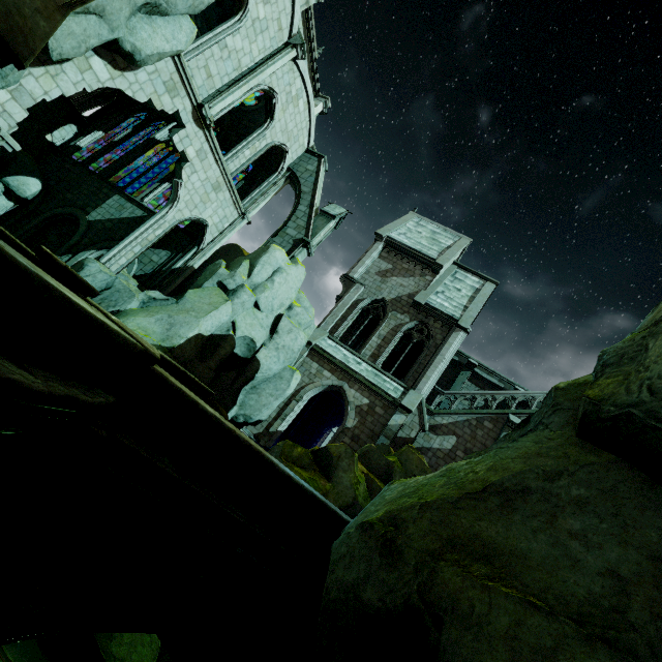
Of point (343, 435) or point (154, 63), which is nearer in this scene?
point (154, 63)

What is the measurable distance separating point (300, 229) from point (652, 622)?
1798cm

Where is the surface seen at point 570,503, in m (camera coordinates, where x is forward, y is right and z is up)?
(3.38, 2.44, -1.76)

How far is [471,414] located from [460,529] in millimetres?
16880

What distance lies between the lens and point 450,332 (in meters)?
20.5

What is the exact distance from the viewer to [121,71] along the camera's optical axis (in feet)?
37.0

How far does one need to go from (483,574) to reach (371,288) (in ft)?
66.4

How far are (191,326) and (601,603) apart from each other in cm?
1291

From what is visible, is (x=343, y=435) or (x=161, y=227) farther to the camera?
(x=343, y=435)

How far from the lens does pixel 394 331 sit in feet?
69.1

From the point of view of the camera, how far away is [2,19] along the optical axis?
529cm

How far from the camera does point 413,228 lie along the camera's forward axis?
26062 mm

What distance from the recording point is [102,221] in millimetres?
19812

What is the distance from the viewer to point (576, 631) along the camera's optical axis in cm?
241

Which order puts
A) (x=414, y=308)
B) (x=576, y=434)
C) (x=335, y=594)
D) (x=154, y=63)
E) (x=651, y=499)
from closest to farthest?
(x=651, y=499) → (x=335, y=594) → (x=576, y=434) → (x=154, y=63) → (x=414, y=308)

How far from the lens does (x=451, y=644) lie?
267cm

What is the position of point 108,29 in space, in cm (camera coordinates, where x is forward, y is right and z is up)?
(981, -661, 894)

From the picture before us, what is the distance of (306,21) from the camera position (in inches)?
794

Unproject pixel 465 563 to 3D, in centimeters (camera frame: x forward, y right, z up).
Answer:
(328, 134, -230)

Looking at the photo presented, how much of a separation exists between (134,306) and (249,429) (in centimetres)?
870

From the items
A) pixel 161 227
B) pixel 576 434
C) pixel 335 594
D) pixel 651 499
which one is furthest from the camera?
pixel 161 227

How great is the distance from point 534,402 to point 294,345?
14108mm

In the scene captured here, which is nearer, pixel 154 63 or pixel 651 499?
pixel 651 499
